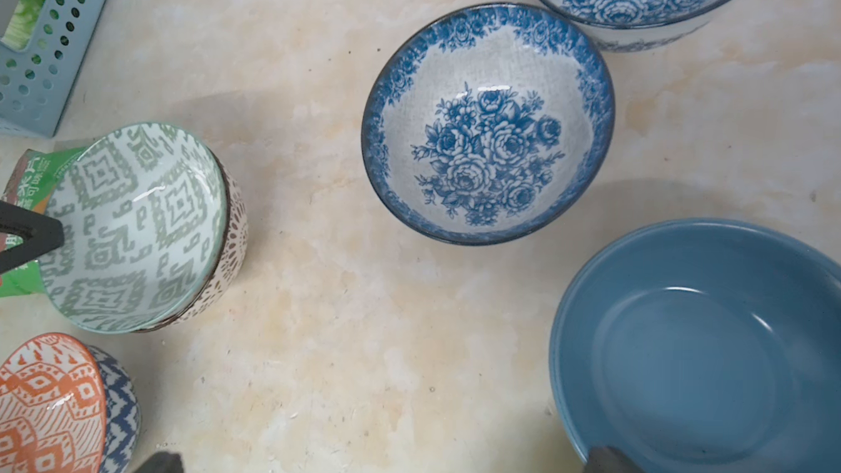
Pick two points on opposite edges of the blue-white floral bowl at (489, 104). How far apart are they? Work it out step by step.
True span: about 12.3 cm
Edge pixels: (383, 202), (592, 45)
Span in pixels = sqrt((592 - 383)^2 + (202 - 45)^2) = 261 px
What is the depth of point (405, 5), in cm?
30.5
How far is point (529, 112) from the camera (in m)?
0.24
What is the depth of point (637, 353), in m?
0.20
